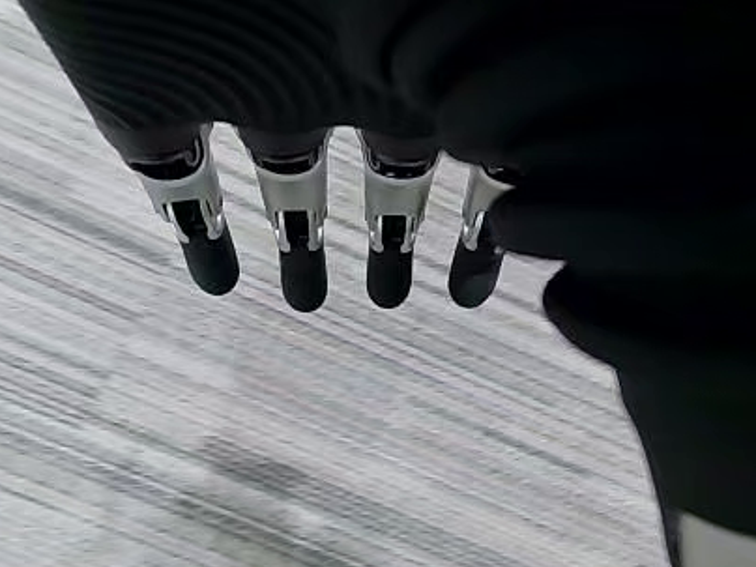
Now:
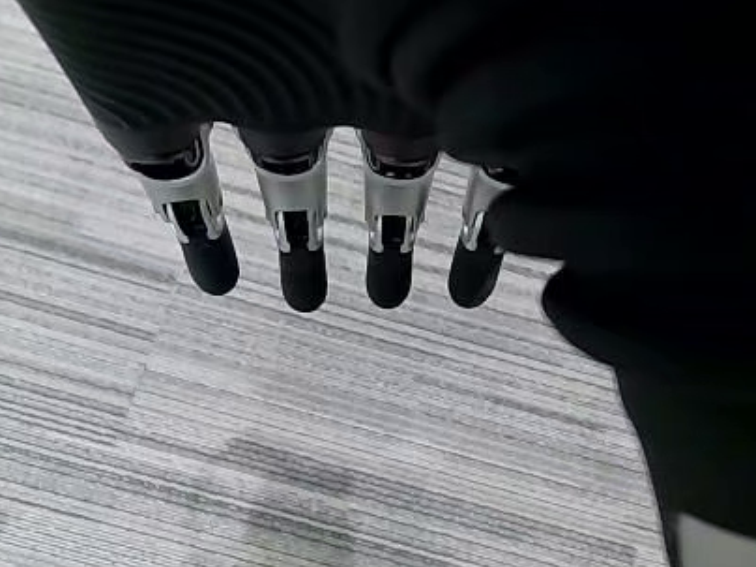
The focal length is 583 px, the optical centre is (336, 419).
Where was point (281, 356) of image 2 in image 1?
[271, 357]
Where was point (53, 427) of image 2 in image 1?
[14, 400]
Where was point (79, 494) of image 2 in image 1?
[34, 476]
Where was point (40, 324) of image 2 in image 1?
[15, 287]
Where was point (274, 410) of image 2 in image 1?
[256, 412]
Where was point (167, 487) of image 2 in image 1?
[132, 479]
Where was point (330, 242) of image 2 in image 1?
[330, 245]
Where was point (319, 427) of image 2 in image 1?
[302, 435]
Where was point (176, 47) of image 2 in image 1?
on the gripper
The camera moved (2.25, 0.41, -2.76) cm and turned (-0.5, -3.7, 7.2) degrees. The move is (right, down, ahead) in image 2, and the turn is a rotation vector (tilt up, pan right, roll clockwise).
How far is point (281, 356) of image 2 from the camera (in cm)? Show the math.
Match in image 1: (271, 357)
Lens distortion: small
Without the rotation = (271, 357) rotated by (0.5, 3.7, -7.2) degrees = (301, 358)
Parallax in x = 301 - 281 = 20 px
Pixels from centre = 301 - 336 = -35 px
Depth = (focal length * move right - pixels from centre * move ahead) / parallax = (583 * 2.25 - (-35) * (-2.76)) / 20 = (1311.75 - 96.6) / 20 = 1215.15 / 20 = 60.8 cm
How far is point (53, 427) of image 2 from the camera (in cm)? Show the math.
Match in image 1: (14, 400)
Lens distortion: small
Without the rotation = (14, 400) rotated by (0.5, 3.7, -7.2) degrees = (61, 433)
Parallax in x = 61 - 53 = 8 px, too small to triangulate
Estimated depth ≈ 56.3 cm
